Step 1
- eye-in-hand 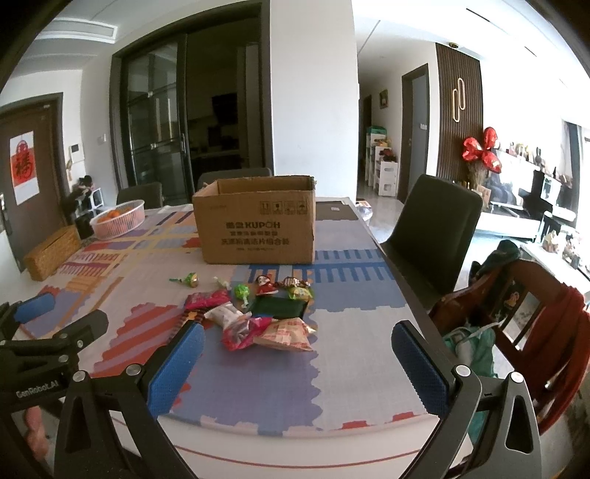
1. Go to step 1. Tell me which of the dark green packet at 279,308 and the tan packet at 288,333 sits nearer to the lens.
It's the tan packet.
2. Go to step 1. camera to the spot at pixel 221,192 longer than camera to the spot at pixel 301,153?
No
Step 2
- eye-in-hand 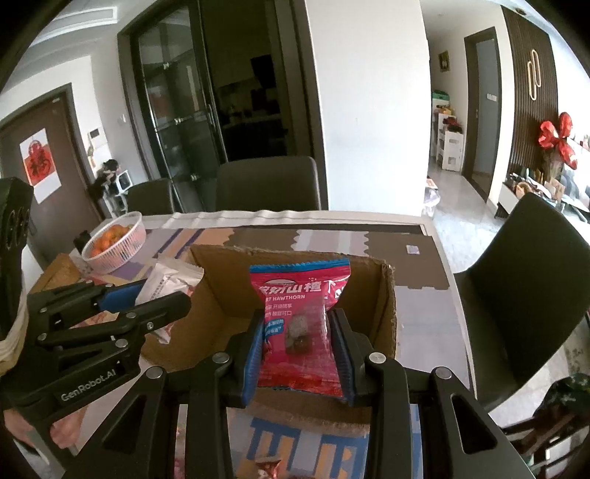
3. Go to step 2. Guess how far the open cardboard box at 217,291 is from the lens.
0.3 m.
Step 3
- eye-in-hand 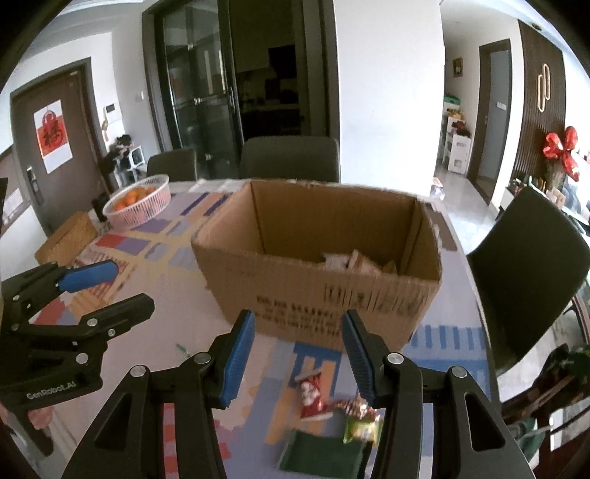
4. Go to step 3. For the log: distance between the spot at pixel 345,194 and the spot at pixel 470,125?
Close to 3.6 m.
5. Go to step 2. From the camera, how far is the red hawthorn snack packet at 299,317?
Somewhere near 0.1 m.
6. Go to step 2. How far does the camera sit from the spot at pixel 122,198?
Looks like 1.6 m.
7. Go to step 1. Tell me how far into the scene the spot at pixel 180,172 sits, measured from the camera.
It's 1.7 m away.
